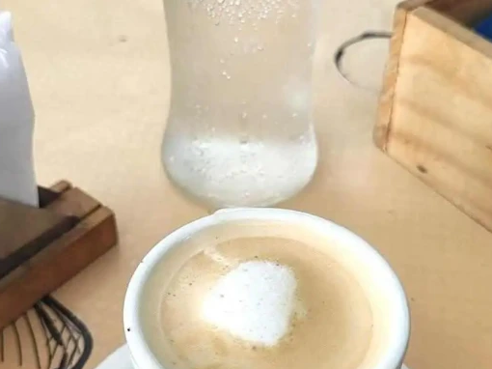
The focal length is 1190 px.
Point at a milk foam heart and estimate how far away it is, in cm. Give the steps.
Pixel: (254, 302)
Edge pixels: (202, 315), (295, 291)
Size in the image = sqrt((295 - 202)^2 + (315 - 291)^2) = 96 px
Actual size ≈ 2.5 cm
Distance from the camera = focal length * actual size / size in the image = 1190 * 2.5 / 96 = 31.0 cm
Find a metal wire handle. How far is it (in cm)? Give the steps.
Pixel: (352, 42)
Edge pixels: (340, 73), (372, 31)
Size in the image = sqrt((372 - 340)^2 + (73 - 31)^2) = 53 px
Actual size ≈ 2.2 cm
Distance from the camera = focal length * actual size / size in the image = 1190 * 2.2 / 53 = 49.4 cm
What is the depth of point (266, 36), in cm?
39.7
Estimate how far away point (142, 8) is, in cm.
52.0
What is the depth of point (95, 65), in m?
0.48
